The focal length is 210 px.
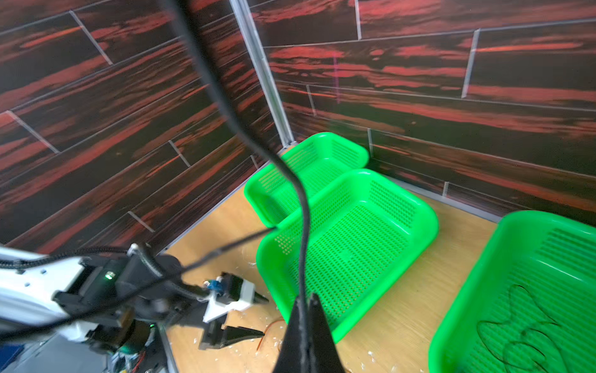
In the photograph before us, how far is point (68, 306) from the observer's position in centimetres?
30.3

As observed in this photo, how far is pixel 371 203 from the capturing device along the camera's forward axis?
0.61 m

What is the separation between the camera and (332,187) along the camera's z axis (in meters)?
0.58

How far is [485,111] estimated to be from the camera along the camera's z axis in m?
0.40

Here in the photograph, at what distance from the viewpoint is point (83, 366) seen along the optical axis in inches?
22.21

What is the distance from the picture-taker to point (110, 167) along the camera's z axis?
65.3 cm

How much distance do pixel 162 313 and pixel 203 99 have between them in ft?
2.13

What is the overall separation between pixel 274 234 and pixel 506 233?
1.543ft

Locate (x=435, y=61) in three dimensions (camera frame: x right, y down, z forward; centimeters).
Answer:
(27.2, -23.1, 41.4)

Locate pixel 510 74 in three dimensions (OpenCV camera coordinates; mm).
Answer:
(355, -175, 346)

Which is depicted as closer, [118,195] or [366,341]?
[366,341]

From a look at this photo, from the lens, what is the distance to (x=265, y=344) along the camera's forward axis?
47.4 centimetres

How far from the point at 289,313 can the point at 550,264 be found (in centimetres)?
50.9

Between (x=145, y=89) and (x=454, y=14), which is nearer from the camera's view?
(x=454, y=14)

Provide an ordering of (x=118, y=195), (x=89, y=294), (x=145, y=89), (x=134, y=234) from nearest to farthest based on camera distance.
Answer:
(x=89, y=294), (x=145, y=89), (x=118, y=195), (x=134, y=234)

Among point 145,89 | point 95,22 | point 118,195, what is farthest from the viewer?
point 118,195

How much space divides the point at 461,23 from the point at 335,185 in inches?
15.15

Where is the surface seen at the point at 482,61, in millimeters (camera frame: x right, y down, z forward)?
(321, -204, 362)

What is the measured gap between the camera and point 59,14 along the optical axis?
1.634ft

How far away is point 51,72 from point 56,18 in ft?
0.37

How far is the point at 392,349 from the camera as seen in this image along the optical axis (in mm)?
400

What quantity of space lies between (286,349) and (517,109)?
523mm

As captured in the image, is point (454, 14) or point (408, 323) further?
point (408, 323)
